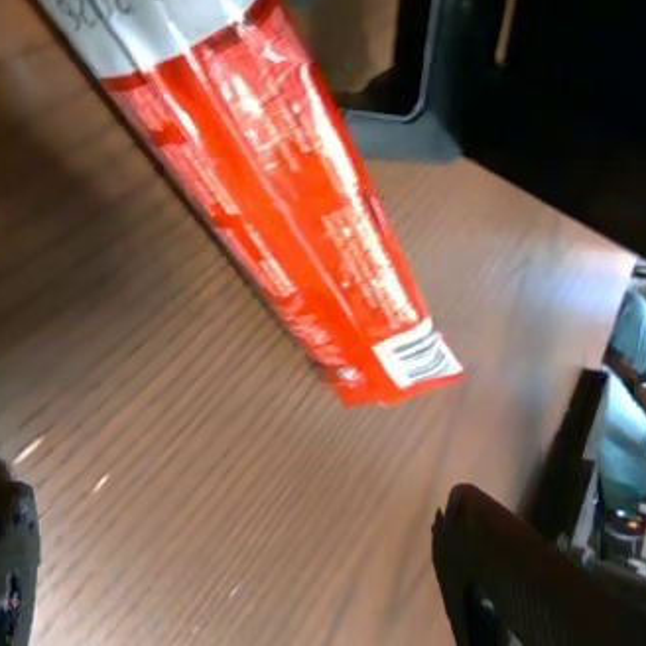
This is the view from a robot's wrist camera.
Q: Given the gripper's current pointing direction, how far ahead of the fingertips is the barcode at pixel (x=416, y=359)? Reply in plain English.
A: The barcode at pixel (x=416, y=359) lies ahead of the gripper tips, along the gripper axis, by 5.4 centimetres.
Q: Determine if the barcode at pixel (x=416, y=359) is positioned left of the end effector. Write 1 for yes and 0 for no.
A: 0
